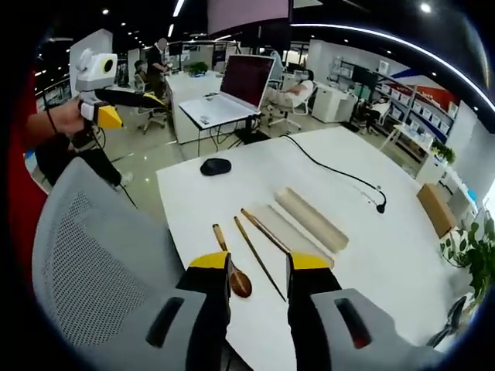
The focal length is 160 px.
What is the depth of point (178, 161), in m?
1.743
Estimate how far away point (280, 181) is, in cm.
51.9
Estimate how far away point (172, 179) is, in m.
0.472
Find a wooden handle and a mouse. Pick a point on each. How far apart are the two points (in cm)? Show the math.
Wooden handle: at (217, 231), depth ≈ 36.2 cm
Mouse: at (213, 166), depth ≈ 50.2 cm
Difference in the image plane ≈ 16.9 cm
Depth difference = 50.2 − 36.2 = 14.0 cm
Straight-line distance = √(difference in the image plane² + depth difference²) = √(16.9² + 14.0²) = 21.9 cm
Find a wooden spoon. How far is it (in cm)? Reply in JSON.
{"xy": [241, 286], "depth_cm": 26.4}
